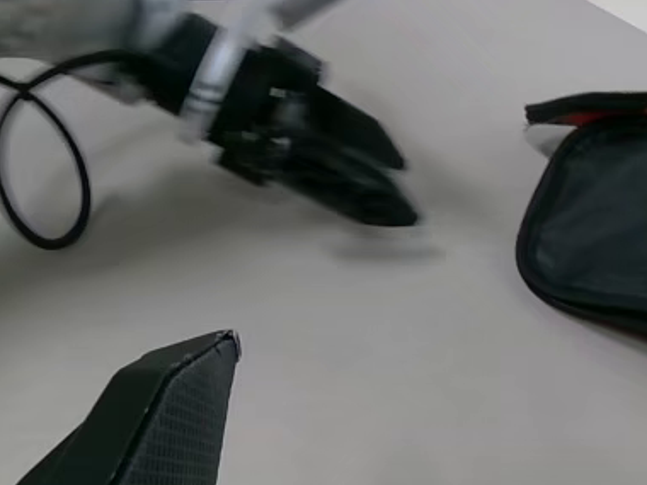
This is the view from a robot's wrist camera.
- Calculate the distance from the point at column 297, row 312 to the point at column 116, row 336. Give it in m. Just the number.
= 0.07
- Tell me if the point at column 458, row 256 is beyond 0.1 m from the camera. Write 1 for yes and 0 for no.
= 1
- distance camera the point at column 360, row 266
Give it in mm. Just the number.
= 316
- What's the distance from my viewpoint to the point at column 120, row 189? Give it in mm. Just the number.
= 350
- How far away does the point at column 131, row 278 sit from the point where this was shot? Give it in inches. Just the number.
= 12
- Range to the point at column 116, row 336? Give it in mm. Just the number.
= 275
